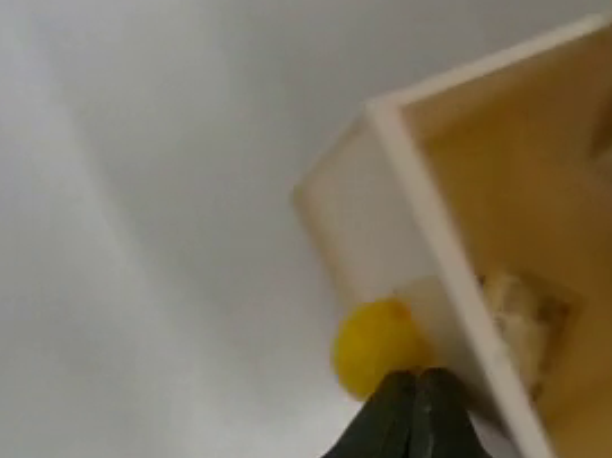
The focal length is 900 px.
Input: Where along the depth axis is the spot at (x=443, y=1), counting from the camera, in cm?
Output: 29.3 cm.
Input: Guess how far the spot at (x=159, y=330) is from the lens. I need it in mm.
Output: 266 mm.
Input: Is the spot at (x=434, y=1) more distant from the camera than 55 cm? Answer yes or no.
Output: No.
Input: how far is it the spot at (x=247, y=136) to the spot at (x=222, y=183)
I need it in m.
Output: 0.016 m.
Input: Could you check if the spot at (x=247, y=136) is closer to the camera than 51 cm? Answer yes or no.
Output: Yes.
